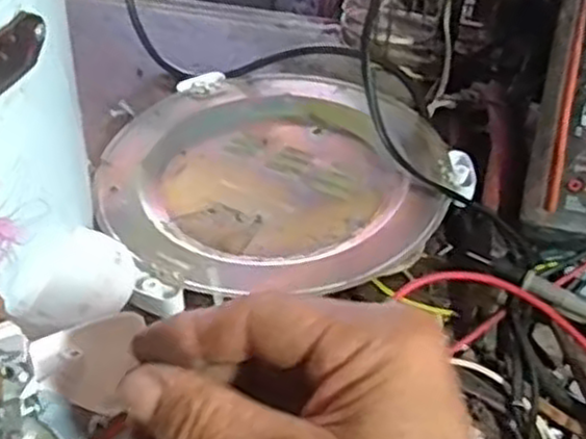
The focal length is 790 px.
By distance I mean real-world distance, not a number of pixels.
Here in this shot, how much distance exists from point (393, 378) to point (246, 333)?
49mm

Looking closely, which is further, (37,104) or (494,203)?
(494,203)

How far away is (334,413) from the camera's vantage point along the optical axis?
8.28 inches

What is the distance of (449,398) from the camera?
0.683ft

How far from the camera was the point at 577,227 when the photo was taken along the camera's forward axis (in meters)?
0.42

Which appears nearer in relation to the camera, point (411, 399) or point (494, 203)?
point (411, 399)

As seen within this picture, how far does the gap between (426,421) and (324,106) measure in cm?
35.2

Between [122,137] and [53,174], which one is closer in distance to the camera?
[53,174]

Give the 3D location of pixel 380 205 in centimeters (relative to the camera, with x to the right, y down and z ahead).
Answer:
(5.0, -0.8, 45.4)

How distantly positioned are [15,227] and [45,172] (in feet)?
0.09

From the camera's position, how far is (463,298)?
1.395 feet

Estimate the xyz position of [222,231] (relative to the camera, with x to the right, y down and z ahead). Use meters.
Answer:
(-0.040, 0.007, 0.443)

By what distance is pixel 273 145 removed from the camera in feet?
1.66

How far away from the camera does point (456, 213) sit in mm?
465

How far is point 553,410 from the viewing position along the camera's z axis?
1.216 feet

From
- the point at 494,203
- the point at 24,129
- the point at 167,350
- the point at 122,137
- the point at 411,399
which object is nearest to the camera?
the point at 411,399

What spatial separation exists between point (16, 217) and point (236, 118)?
0.700ft

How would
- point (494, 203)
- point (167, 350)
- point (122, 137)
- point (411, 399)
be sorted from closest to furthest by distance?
1. point (411, 399)
2. point (167, 350)
3. point (494, 203)
4. point (122, 137)

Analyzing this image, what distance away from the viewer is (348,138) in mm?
507

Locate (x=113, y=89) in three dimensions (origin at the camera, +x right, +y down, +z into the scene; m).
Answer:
(-0.129, -0.094, 0.566)

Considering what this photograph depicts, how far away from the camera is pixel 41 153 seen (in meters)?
0.34

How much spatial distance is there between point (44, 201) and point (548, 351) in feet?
0.85

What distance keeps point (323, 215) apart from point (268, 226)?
0.03 meters
